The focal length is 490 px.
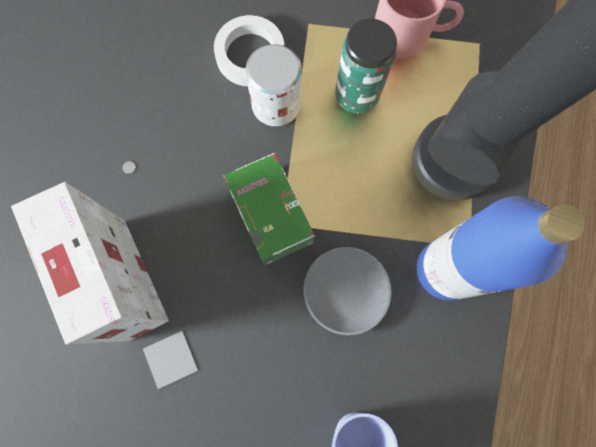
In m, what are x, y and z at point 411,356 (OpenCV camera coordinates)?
(0.157, 0.184, 0.672)

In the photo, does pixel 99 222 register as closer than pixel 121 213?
Yes

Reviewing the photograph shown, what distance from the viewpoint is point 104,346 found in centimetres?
67.1

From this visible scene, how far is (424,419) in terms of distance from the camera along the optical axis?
0.655m

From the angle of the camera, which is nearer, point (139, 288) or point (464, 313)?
point (139, 288)

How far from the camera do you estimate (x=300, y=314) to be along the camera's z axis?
0.683 metres

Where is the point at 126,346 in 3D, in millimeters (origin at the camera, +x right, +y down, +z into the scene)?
(-237, 170, 672)

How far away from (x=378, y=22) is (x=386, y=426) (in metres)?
0.499

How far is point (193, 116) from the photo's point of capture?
0.746 meters

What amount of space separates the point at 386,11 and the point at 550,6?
30.6 cm

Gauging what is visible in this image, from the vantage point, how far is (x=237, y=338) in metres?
0.675

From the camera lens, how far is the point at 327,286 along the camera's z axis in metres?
0.688

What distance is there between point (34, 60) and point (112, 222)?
1.091ft

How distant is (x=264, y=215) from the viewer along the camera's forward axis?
650 mm

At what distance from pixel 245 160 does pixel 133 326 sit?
29.1 cm

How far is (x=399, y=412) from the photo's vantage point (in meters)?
0.657

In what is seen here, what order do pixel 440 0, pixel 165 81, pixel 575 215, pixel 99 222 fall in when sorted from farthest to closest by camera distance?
pixel 165 81, pixel 440 0, pixel 99 222, pixel 575 215
